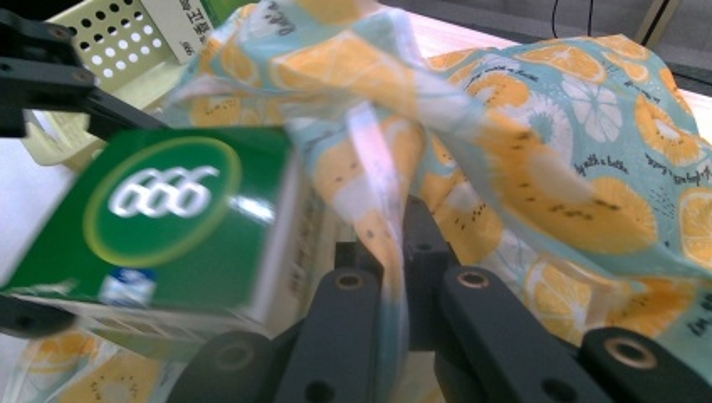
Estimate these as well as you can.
Q1. distance from the spot at pixel column 217, row 249 to the spot at pixel column 116, row 266?
1: 2.1 centimeters
2: 3.2 centimeters
A1. 2

Q2. How far into the scene is the spot at pixel column 654, row 47, counting from the camera?
1: 65.1 centimeters
2: 119.5 centimeters
3: 219.6 centimeters
A2. 2

Q3. Say how far the spot at pixel column 32, row 316 is from the spot at pixel column 654, row 47.
1: 162.6 centimeters
2: 87.4 centimeters
A3. 1

